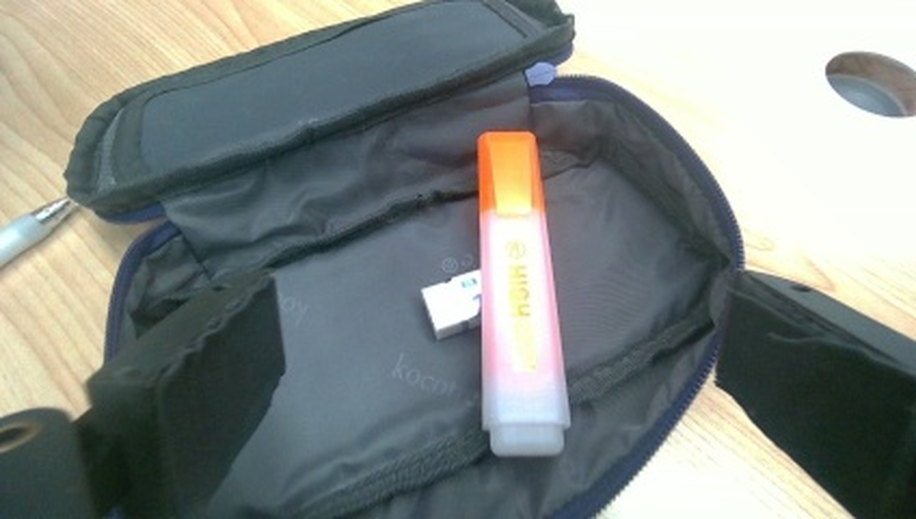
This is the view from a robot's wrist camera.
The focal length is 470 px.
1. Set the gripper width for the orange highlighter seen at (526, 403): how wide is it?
I'd estimate 23 millimeters.
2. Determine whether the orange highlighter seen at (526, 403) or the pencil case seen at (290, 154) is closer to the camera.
The orange highlighter.
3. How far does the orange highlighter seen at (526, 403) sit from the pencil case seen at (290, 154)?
Best guess: 128 millimeters.
